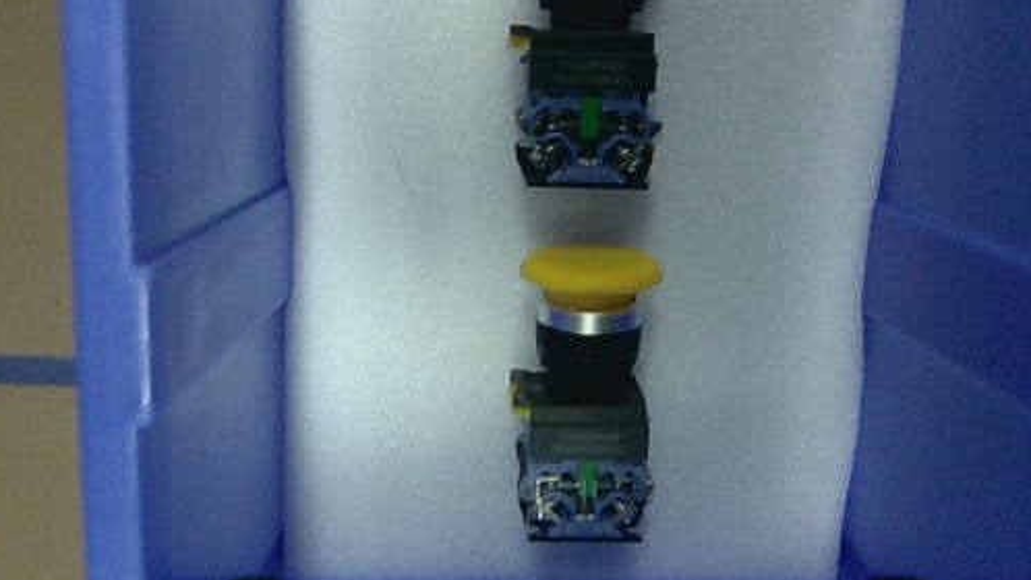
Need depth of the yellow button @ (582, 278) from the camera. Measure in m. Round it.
0.25 meters
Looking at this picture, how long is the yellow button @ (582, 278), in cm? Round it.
4 centimeters
